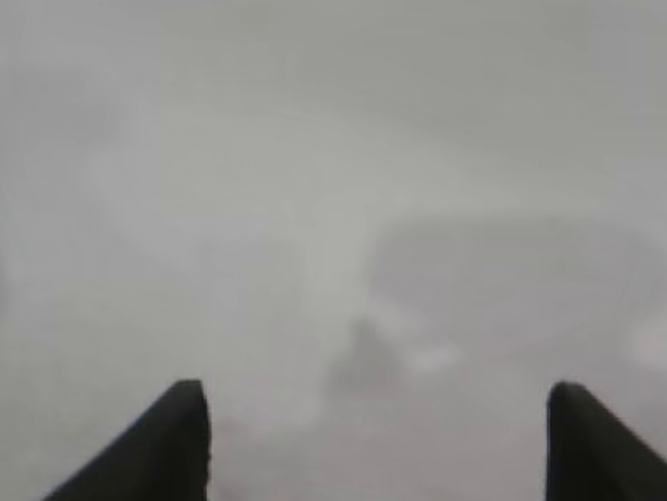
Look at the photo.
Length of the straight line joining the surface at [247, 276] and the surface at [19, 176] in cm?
9.5

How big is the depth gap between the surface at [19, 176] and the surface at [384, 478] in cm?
4.2

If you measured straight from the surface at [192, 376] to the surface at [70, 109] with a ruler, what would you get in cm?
10.9

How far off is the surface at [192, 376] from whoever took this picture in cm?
29.4

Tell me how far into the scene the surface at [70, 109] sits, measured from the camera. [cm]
31.9

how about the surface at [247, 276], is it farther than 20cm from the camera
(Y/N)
Y

